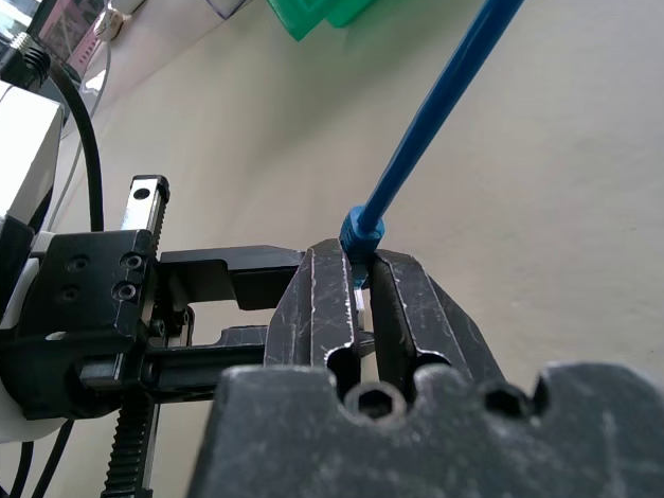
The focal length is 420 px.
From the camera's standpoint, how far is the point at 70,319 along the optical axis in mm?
102

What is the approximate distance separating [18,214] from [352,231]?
7.9 centimetres

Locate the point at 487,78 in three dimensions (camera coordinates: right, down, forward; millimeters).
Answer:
(59, -65, 159)

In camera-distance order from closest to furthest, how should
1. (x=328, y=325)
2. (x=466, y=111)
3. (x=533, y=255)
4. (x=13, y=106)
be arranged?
1. (x=328, y=325)
2. (x=13, y=106)
3. (x=533, y=255)
4. (x=466, y=111)

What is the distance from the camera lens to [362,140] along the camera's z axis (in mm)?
197

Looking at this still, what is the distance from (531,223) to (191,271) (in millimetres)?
110

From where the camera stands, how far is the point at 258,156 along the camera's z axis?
0.829 ft

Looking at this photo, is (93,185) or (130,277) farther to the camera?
(93,185)

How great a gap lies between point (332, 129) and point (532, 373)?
14.8cm

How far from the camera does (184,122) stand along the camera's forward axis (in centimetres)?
34.5

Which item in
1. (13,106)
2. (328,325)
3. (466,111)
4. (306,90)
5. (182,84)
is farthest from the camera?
(182,84)

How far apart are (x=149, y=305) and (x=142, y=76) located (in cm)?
44.3

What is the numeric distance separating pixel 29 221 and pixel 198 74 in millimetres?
298

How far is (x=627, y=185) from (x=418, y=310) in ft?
0.28

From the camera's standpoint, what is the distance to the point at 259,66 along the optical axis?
11.46 inches

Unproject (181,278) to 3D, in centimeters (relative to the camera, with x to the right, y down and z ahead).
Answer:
(-5.0, 1.0, 13.9)

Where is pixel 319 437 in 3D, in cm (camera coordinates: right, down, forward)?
(-0.1, 1.9, 4.2)

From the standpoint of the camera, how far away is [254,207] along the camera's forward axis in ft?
0.78

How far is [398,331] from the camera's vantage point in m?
0.07

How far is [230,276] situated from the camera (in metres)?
0.14

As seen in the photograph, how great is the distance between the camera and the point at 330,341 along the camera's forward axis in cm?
6.4

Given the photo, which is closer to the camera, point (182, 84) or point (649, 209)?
point (649, 209)

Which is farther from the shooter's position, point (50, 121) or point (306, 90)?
point (306, 90)
